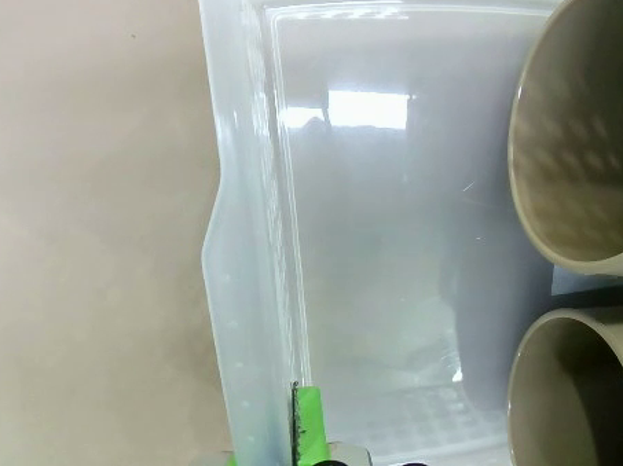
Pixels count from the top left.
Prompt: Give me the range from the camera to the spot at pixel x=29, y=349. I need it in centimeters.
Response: about 19.5 cm

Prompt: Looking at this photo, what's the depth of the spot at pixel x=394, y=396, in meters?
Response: about 0.203 m

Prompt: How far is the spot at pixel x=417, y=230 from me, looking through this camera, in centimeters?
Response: about 18.6 cm

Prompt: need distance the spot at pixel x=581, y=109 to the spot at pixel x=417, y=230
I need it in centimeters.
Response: about 7.7 cm

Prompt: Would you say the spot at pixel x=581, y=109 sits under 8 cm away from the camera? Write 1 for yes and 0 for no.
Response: 0

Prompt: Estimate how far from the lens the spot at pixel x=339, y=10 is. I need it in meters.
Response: about 0.162 m

